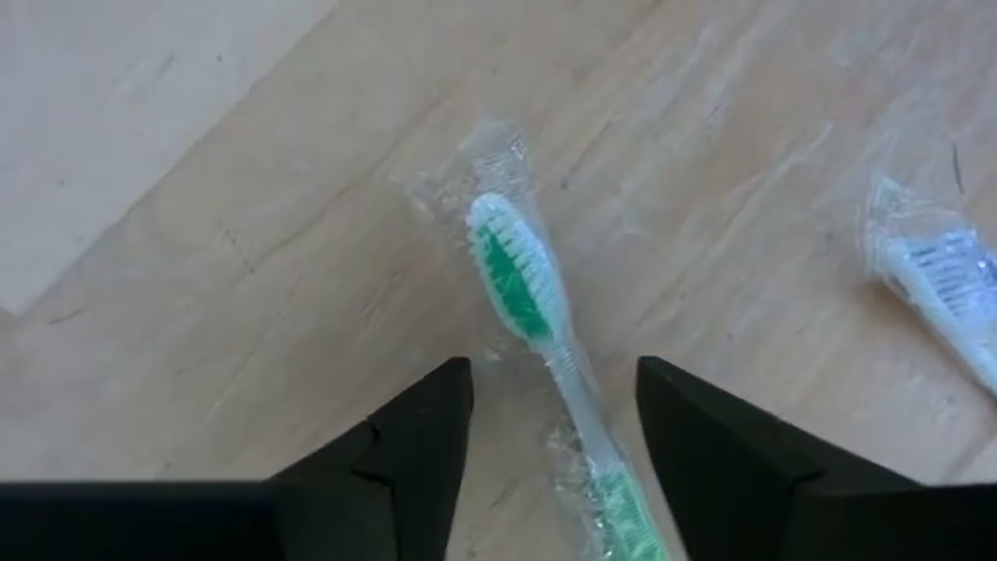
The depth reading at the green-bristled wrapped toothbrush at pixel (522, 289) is 8 centimetres.
